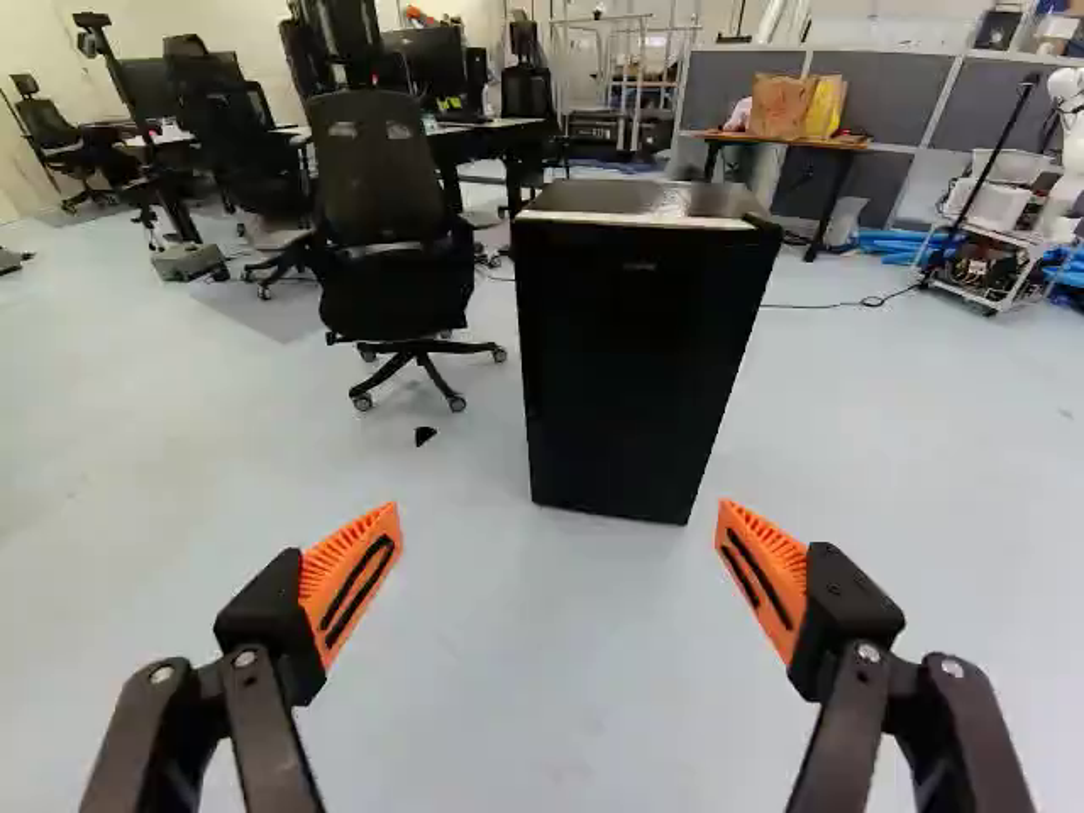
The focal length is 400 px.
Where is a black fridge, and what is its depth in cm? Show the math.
Pixel: (637, 365)
Edges: (519, 336), (740, 359)
Size in pixels = sqrt((740 - 519)^2 + (359 - 336)^2) = 222 px
Physical size ≈ 44.7 cm
Distance from the camera = focal length * physical size / size in pixels = 400 * 44.7 / 222 = 80.5 cm
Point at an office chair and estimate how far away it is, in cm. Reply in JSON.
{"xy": [388, 246], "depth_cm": 145.5}
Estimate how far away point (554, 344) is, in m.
0.849
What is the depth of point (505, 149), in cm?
238.1
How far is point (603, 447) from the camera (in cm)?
100.9
